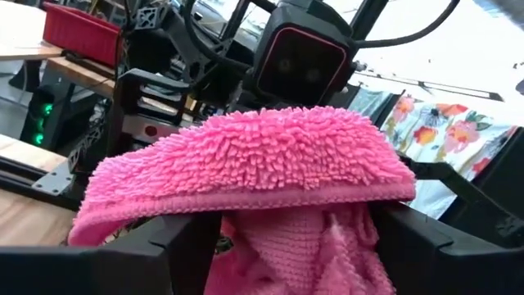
1. you're the gripper. is the pink towel at (290, 166) less than 8 cm from your fingertips? Answer yes or no.
yes
